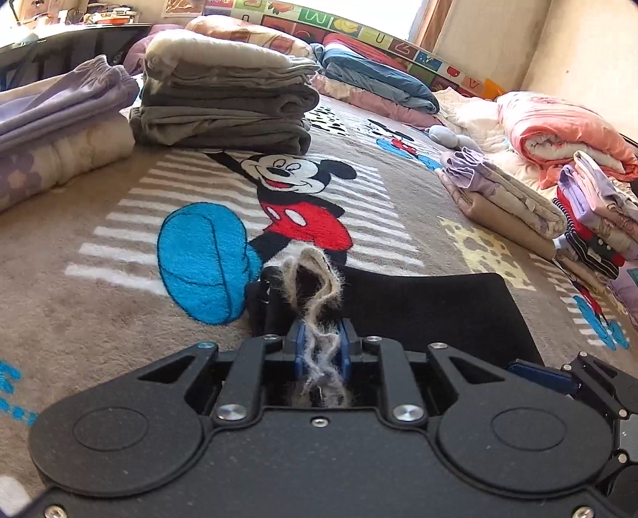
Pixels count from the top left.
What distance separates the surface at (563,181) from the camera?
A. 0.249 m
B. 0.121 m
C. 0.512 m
C
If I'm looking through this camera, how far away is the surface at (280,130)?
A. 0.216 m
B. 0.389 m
B
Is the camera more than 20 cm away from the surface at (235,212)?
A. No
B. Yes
B
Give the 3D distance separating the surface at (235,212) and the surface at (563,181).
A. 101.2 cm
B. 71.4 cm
B
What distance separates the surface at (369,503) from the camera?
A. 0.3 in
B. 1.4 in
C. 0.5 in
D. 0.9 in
B
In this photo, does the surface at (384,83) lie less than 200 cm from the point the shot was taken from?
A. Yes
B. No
A
